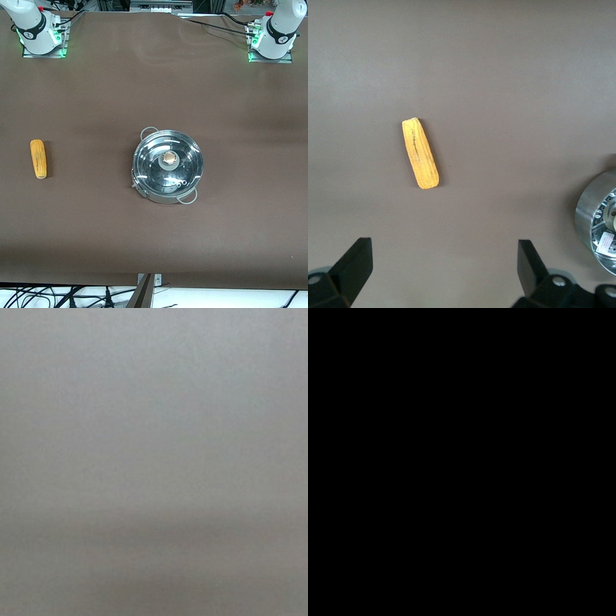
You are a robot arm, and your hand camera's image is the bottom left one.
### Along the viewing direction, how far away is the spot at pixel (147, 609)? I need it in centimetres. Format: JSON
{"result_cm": 64.2}

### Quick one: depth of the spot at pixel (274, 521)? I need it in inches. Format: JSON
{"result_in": 24.3}

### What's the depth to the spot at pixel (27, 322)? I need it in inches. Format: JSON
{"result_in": 23.9}

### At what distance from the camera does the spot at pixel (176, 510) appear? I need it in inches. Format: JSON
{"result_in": 24.5}

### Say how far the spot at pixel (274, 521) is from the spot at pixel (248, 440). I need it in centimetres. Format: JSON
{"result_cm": 9.3}

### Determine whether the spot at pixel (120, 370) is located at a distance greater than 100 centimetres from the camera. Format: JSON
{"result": false}

